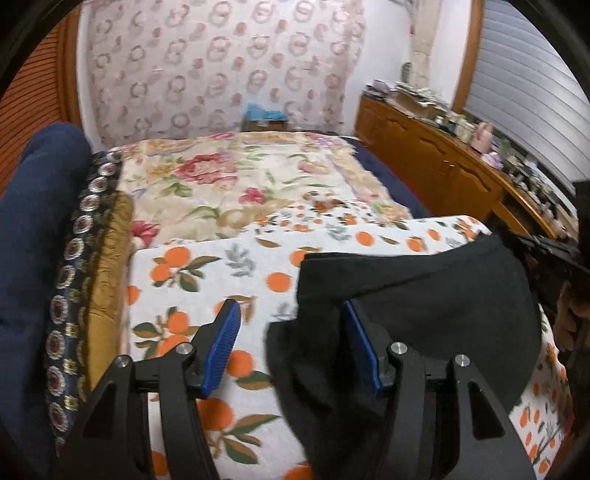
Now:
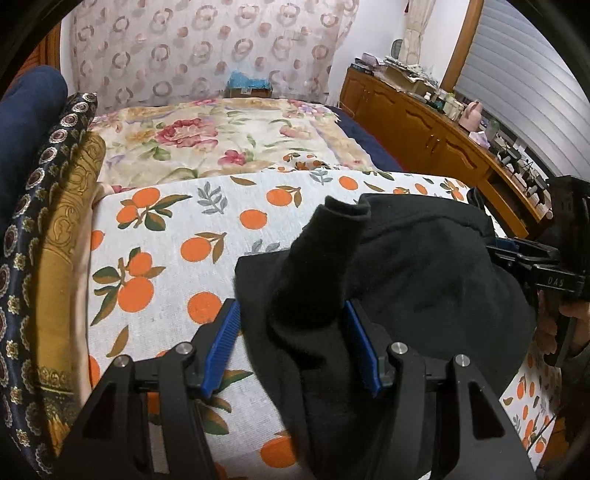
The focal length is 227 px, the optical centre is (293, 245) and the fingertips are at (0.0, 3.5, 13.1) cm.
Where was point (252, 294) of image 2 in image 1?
[279, 354]
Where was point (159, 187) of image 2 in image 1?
[188, 246]
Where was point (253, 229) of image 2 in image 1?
[279, 292]
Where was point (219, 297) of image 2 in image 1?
[251, 355]
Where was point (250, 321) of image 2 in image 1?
[278, 377]
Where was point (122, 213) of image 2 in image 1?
[155, 271]
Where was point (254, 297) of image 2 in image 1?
[281, 357]
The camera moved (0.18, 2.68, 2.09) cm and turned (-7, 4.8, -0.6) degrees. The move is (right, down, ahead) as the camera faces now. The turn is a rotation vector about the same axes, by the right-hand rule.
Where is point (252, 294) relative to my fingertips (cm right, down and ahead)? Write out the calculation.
Match in image 1: (279, 354)
Lens distortion: too large to triangulate
Depth ≈ 12.5 cm
Right of the camera = (x - centre x) × depth / focal length = (252 - 293) × 12.5 / 227 = -2.3 cm
Down from the camera = (y - centre y) × depth / focal length = (294 - 245) × 12.5 / 227 = 2.7 cm
From the fingertips = (right, down, depth) - fingertips = (-2.3, 2.7, 12.5) - (0.0, 3.5, 13.1) = (-2.3, -0.8, -0.6) cm
Would closing now pinch that exact spot? maybe
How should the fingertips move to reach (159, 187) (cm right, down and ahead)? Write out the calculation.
Match in image 1: (188, 246)
Lens distortion: too large to triangulate
Depth ≈ 16.8 cm
Right of the camera ≈ -11.7 cm
Down from the camera ≈ -5.0 cm
From the fingertips = (right, down, depth) - fingertips = (-11.7, -5.0, 16.8) - (0.0, 3.5, 13.1) = (-11.7, -8.5, 3.7) cm
Would closing now pinch that exact spot? no
